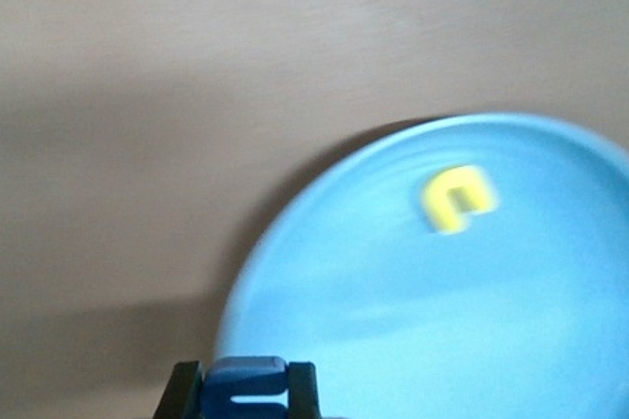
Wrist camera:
Ignore everything else; how wide is the yellow curved letter near (455, 198)?
roughly 1.1 in
between the yellow curved letter near (455, 198) and the small blue letter near (245, 393) which is further from camera
the yellow curved letter
Give the depth of the blue plate near (572, 330) relative to the camera.
roughly 9.9 in
How long would a straight line from the yellow curved letter near (455, 198) to the small blue letter near (245, 393) be?
roughly 5.0 in
